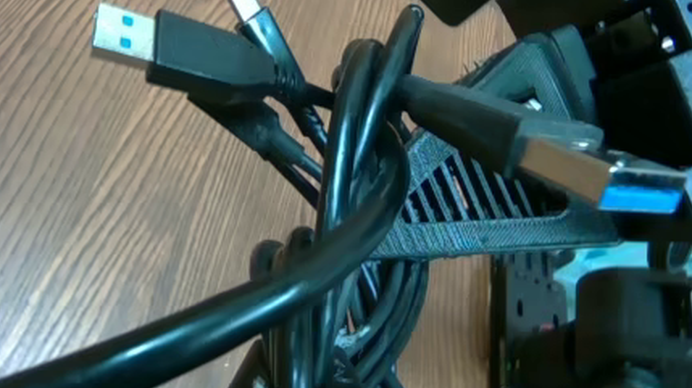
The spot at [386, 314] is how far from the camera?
I'd estimate 0.141 metres.
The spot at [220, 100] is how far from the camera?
I'd estimate 0.130 metres.
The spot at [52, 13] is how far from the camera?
I'd estimate 0.457 metres.
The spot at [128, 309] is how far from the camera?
I'd estimate 0.364 metres.
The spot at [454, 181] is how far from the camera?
I'd estimate 0.156 metres.
